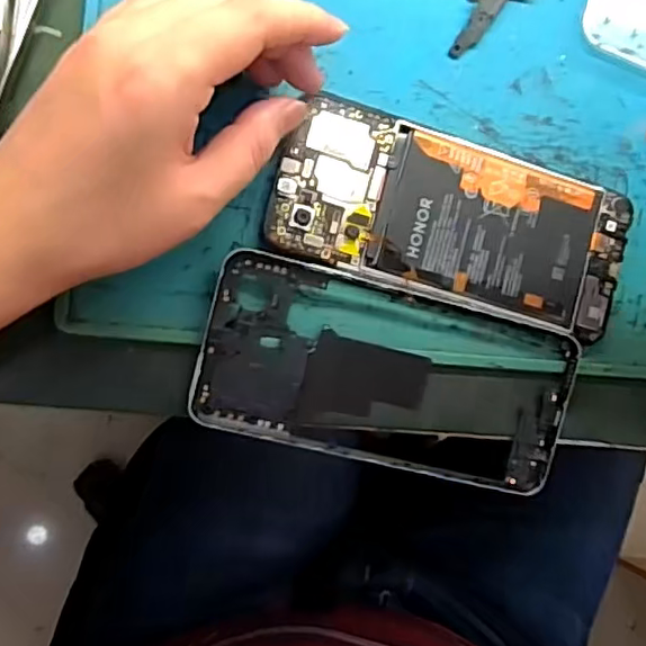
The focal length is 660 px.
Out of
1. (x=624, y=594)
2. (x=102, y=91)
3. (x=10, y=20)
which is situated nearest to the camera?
(x=102, y=91)

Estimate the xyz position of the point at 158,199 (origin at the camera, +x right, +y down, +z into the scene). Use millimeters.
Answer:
(-57, -43, 227)

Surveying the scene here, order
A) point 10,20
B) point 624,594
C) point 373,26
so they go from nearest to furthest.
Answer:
1. point 10,20
2. point 373,26
3. point 624,594

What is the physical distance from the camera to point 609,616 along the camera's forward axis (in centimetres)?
120.0

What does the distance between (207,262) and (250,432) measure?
0.076 metres

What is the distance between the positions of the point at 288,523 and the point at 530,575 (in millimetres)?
219

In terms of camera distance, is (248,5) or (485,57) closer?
(248,5)

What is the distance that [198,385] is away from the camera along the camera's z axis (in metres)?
0.279

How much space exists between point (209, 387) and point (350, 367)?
0.205ft

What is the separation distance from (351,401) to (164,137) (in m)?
0.139

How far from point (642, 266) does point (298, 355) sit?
0.568 feet

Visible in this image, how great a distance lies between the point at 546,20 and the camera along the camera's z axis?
312 mm

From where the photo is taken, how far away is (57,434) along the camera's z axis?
1.036m

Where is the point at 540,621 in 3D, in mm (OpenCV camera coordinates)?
(180, 247, 543)

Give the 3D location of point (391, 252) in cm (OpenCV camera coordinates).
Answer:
(3.0, -3.1, 29.1)

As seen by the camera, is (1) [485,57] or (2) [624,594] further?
(2) [624,594]

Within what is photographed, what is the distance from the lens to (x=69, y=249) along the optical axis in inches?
8.71

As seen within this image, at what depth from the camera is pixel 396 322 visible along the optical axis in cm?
29.7

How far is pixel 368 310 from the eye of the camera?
296 mm

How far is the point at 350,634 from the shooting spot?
0.423 m

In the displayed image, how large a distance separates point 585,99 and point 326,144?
131 mm

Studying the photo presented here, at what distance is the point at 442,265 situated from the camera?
0.292m

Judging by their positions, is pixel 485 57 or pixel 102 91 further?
pixel 485 57
